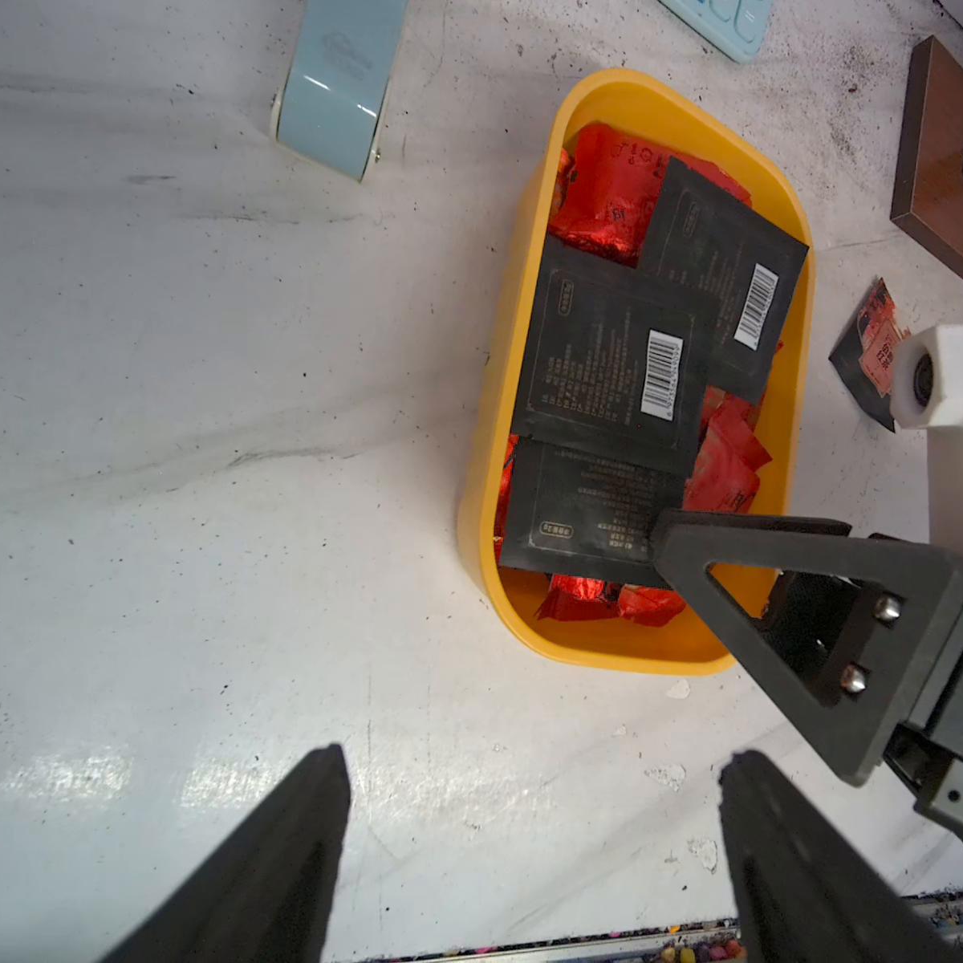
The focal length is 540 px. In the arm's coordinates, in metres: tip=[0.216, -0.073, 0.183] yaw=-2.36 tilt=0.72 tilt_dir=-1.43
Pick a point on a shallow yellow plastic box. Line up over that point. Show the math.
Shallow yellow plastic box: at (622, 98)
Where the gripper would land: (367, 625)
Gap right in the picture ≈ 0.091 m
Gap up in the picture ≈ 0.218 m
Picture right, in the arm's axes = (cos(yaw), sin(yaw)) = (cos(-2.36), sin(-2.36)) = (-0.710, -0.704)
Picture up, in the arm's axes = (-sin(yaw), cos(yaw)) = (0.704, -0.710)
Move = gap right × picture right + gap up × picture up = 0.091 × (-0.710, -0.704) + 0.218 × (0.704, -0.710) = (0.089, -0.219) m
Target = tip + move = (0.216, -0.073) + (0.089, -0.219) = (0.305, -0.292) m
Length of the move = √(0.089² + (-0.219)²) = 0.236 m
Lined up already (within 0.02 m)? 0.236 ≥ 0.02, so no
